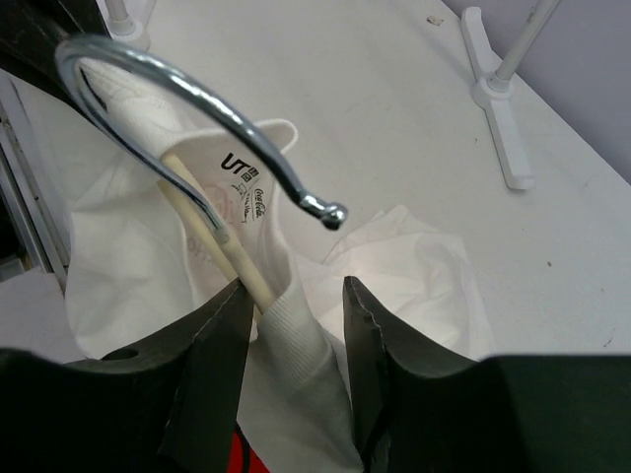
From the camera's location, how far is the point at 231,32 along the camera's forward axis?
60.7 centimetres

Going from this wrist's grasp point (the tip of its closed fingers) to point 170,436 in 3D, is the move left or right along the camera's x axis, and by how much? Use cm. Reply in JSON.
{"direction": "left", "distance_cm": 1.8}

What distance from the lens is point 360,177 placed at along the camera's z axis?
20.45 inches

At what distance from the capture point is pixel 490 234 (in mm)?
507

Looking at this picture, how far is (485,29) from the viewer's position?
67.4cm

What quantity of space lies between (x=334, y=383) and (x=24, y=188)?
0.491 meters

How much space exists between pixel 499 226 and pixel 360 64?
0.329 metres

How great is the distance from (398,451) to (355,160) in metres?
0.491

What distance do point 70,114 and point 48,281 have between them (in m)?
0.231

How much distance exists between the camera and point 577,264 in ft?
1.654

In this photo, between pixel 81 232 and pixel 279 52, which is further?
pixel 279 52

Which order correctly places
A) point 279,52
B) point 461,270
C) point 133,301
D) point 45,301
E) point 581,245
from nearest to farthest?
point 133,301
point 45,301
point 461,270
point 581,245
point 279,52

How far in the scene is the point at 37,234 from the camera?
1.444 ft

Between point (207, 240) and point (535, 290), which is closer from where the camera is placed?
point (207, 240)

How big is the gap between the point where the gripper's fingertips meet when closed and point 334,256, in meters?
0.318

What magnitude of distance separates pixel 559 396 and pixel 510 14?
77.0 centimetres

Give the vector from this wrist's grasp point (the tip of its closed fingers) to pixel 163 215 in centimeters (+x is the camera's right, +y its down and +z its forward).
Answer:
(-6.9, -3.0, 4.1)

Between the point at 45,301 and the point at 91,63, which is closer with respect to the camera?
the point at 91,63

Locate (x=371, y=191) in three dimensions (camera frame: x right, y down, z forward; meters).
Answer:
(0.073, -0.067, 0.512)

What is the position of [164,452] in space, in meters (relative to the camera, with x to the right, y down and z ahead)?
(-0.025, 0.035, 0.063)

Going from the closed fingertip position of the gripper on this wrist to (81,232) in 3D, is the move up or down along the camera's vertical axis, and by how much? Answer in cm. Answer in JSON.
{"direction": "up", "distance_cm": 2.2}

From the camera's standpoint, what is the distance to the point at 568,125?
0.612 metres

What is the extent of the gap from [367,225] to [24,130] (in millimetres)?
455

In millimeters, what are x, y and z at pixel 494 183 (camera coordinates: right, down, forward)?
(253, -83, 543)

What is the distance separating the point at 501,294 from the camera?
473 mm

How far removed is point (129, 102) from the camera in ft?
0.464

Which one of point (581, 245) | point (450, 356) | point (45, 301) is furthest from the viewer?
point (581, 245)
